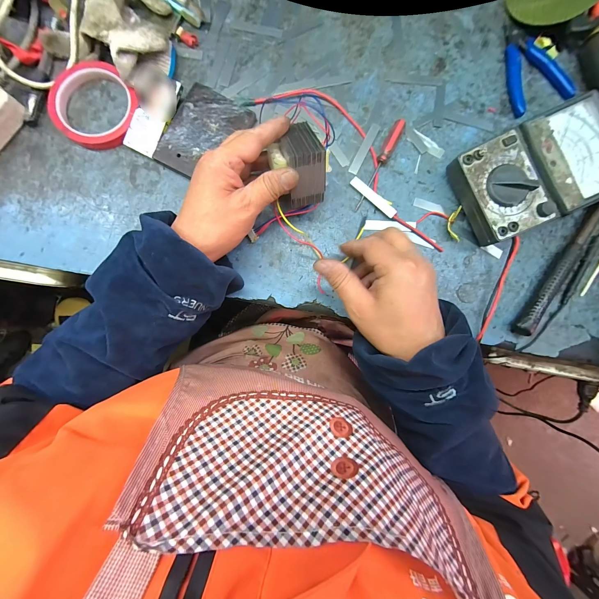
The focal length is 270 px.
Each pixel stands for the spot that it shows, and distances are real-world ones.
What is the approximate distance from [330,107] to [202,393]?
1.175 ft

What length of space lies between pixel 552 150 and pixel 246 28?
0.387 metres

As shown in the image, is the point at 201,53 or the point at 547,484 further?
the point at 547,484

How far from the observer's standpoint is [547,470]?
1202mm

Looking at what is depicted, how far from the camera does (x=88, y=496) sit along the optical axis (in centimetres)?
13.4

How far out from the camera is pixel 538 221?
11.81 inches

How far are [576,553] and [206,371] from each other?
1.784 m

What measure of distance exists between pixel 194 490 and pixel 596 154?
0.495 meters

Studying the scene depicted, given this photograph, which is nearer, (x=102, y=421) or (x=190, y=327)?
(x=102, y=421)

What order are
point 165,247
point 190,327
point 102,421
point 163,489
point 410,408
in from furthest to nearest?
point 190,327
point 410,408
point 165,247
point 102,421
point 163,489

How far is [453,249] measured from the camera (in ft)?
1.098

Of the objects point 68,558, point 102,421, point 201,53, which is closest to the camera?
point 68,558

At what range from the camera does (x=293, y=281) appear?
12.71 inches

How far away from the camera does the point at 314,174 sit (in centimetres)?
26.5

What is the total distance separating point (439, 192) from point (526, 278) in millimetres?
153

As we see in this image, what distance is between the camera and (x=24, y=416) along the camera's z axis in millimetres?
210

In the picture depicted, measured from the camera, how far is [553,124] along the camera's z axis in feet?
0.988

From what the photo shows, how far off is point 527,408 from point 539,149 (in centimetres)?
127.0

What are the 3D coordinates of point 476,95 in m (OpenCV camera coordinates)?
(0.226, -0.261, 0.347)

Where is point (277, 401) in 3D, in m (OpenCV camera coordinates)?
(-0.017, 0.081, 0.215)

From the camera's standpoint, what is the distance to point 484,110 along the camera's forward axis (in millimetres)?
345

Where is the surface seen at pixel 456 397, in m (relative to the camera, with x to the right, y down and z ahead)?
(0.141, 0.088, 0.243)

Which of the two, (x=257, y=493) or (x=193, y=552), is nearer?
(x=193, y=552)
